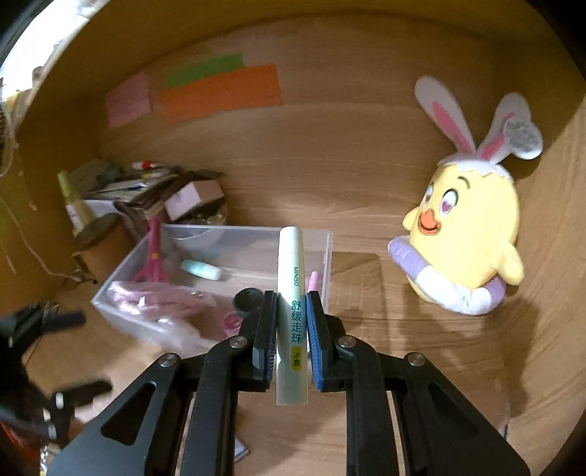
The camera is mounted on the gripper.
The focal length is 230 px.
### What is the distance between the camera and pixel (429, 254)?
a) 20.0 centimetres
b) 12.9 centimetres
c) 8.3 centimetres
a

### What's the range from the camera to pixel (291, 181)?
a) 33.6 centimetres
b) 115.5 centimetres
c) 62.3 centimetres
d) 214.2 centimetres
a

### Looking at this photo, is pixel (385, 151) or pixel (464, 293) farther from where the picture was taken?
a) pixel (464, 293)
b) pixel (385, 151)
b

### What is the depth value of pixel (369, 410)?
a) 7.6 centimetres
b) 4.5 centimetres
b

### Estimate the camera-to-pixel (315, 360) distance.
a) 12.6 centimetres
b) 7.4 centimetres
b

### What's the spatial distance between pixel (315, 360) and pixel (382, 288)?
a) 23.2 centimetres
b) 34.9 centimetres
a

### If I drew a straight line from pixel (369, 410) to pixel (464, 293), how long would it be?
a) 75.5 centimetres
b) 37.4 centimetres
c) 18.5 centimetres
c

